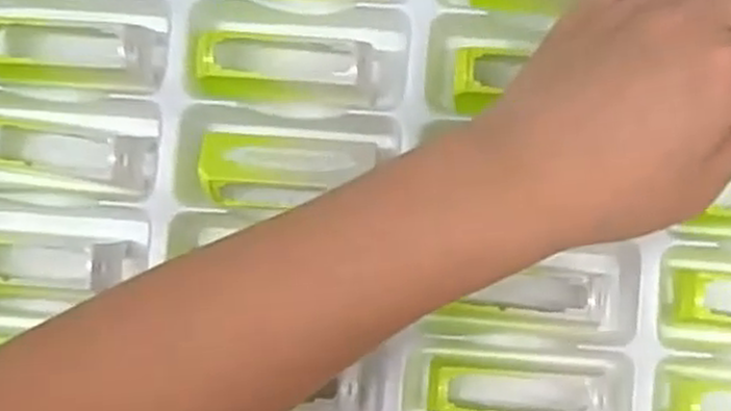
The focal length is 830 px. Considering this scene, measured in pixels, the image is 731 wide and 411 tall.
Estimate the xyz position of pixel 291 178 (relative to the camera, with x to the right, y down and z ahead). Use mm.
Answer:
(-32, -12, 374)

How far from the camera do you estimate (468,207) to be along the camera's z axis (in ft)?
0.978

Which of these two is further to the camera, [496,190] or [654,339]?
[654,339]

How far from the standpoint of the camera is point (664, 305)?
37.1 cm

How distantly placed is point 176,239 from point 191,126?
53 mm

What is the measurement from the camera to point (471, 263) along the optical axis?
303mm

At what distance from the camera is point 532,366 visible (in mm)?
361

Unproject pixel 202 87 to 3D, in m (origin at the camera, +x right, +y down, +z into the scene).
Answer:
(-0.074, -0.054, 0.396)

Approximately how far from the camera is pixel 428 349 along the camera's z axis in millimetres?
366

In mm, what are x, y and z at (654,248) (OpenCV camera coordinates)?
(129, 19, 357)

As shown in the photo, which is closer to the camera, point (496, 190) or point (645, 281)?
point (496, 190)

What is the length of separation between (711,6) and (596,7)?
0.043 m

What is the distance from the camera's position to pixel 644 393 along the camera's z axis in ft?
1.158

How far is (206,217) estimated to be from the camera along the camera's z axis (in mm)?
400

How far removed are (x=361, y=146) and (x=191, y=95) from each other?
8.6 cm

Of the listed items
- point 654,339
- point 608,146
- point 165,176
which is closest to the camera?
point 608,146

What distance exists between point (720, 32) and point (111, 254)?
0.926ft

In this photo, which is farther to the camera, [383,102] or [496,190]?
[383,102]

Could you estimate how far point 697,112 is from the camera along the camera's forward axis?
29.0cm

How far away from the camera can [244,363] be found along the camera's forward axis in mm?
303

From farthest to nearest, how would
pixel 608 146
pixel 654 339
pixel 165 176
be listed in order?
pixel 165 176
pixel 654 339
pixel 608 146

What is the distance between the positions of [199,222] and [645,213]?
205 mm

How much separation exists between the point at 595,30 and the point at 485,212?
8.2cm
